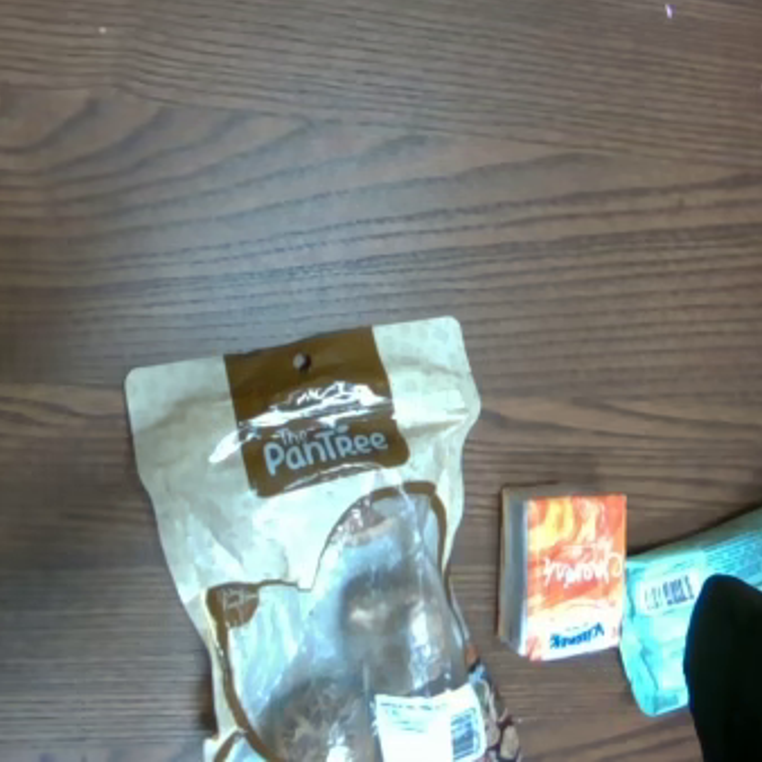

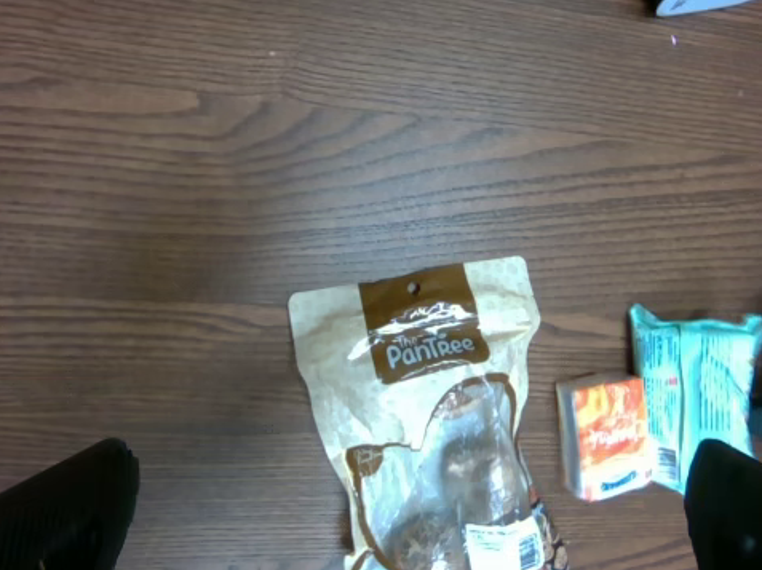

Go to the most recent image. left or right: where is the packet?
right
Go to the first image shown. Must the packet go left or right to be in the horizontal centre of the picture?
left
